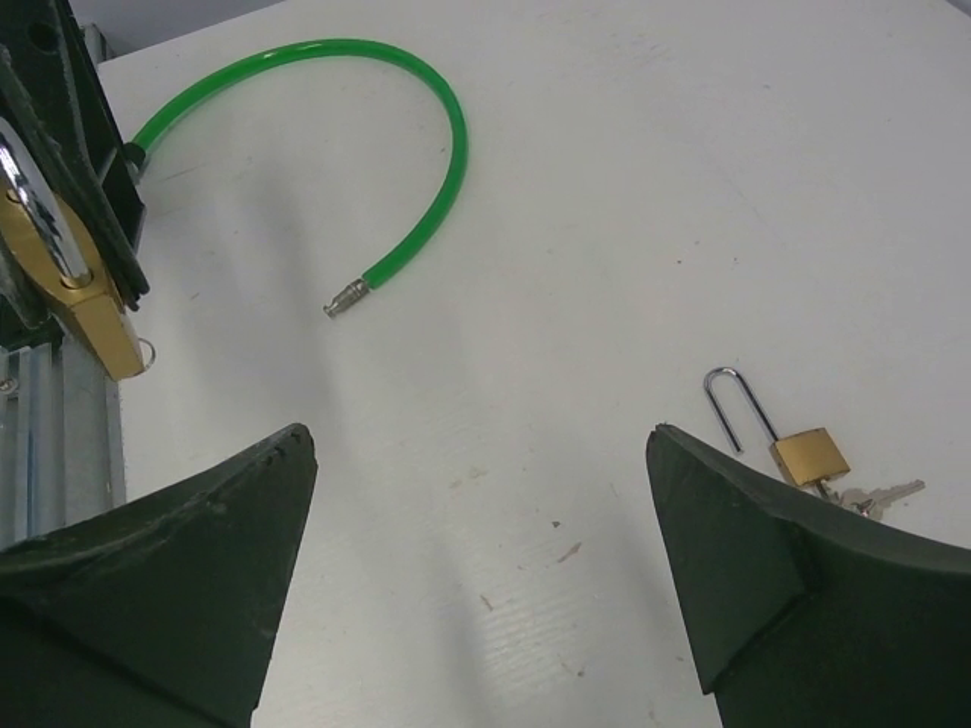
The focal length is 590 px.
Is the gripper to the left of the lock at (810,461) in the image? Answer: yes
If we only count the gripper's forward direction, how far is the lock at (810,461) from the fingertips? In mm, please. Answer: 74 millimeters
